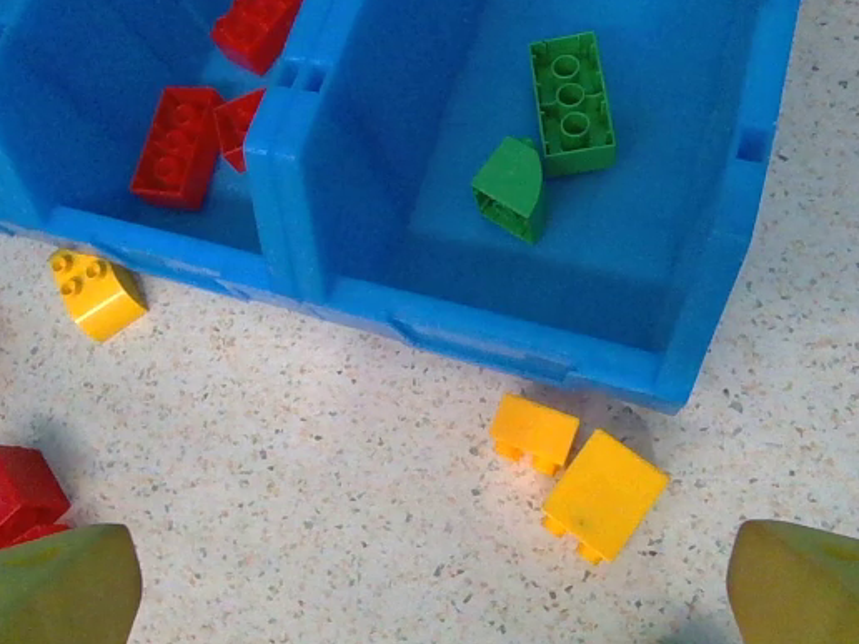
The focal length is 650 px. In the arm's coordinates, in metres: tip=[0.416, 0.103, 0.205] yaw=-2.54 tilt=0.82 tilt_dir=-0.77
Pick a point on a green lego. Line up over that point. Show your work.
Green lego: pixel (570, 79)
Going straight down, the gripper lands at: (525, 549)
Offset right in the picture ~ 0.035 m
Offset up in the picture ~ 0.206 m
Picture right, in the arm's axes = (cos(yaw), sin(yaw)) = (cos(-2.54), sin(-2.54)) = (-0.824, -0.566)
Picture up, in the arm's axes = (-sin(yaw), cos(yaw)) = (0.566, -0.824)
Move = offset right * picture right + offset up * picture up = 0.035 * (-0.824, -0.566) + 0.206 * (0.566, -0.824) = (0.088, -0.190) m
Target = tip + move = (0.416, 0.103) + (0.088, -0.190) = (0.504, -0.087) m
Distance to move = sqrt(0.088**2 + (-0.190)**2) = 0.209 m
Lined up already (within 0.02 m)? 0.209 >= 0.02, so no
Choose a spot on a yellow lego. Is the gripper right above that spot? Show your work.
Yellow lego: pixel (610, 486)
Going straight down, the gripper lands at: (525, 549)
Offset right in the picture ~ 0.035 m
Offset up in the picture ~ 0.022 m
Picture right, in the arm's axes = (cos(yaw), sin(yaw)) = (cos(-2.54), sin(-2.54)) = (-0.824, -0.566)
Picture up, in the arm's axes = (-sin(yaw), cos(yaw)) = (0.566, -0.824)
Move = offset right * picture right + offset up * picture up = 0.035 * (-0.824, -0.566) + 0.022 * (0.566, -0.824) = (-0.016, -0.038) m
Target = tip + move = (0.416, 0.103) + (-0.016, -0.038) = (0.400, 0.065) m
Distance to move = sqrt((-0.016)**2 + (-0.038)**2) = 0.041 m
Lined up (within 0.02 m)? 0.041 >= 0.02, so no
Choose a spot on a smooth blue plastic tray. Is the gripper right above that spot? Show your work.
Smooth blue plastic tray: pixel (350, 223)
Going straight down, the gripper lands at: (525, 549)
Offset right in the picture ~ -0.059 m
Offset up in the picture ~ 0.126 m
Picture right, in the arm's axes = (cos(yaw), sin(yaw)) = (cos(-2.54), sin(-2.54)) = (-0.824, -0.566)
Picture up, in the arm's axes = (-sin(yaw), cos(yaw)) = (0.566, -0.824)
Move = offset right * picture right + offset up * picture up = -0.059 * (-0.824, -0.566) + 0.126 * (0.566, -0.824) = (0.120, -0.070) m
Target = tip + move = (0.416, 0.103) + (0.120, -0.070) = (0.536, 0.033) m
Distance to move = sqrt(0.120**2 + (-0.070)**2) = 0.139 m
Lined up (within 0.02 m)? 0.139 >= 0.02, so no
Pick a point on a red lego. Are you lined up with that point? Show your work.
Red lego: pixel (250, 34)
Going straight down, the gripper lands at: (525, 549)
Offset right in the picture ~ -0.134 m
Offset up in the picture ~ 0.269 m
Picture right, in the arm's axes = (cos(yaw), sin(yaw)) = (cos(-2.54), sin(-2.54)) = (-0.824, -0.566)
Picture up, in the arm's axes = (-sin(yaw), cos(yaw)) = (0.566, -0.824)
Move = offset right * picture right + offset up * picture up = -0.134 * (-0.824, -0.566) + 0.269 * (0.566, -0.824) = (0.263, -0.146) m
Target = tip + move = (0.416, 0.103) + (0.263, -0.146) = (0.679, -0.043) m
Distance to move = sqrt(0.263**2 + (-0.146)**2) = 0.301 m
Lined up (within 0.02 m)? 0.301 >= 0.02, so no
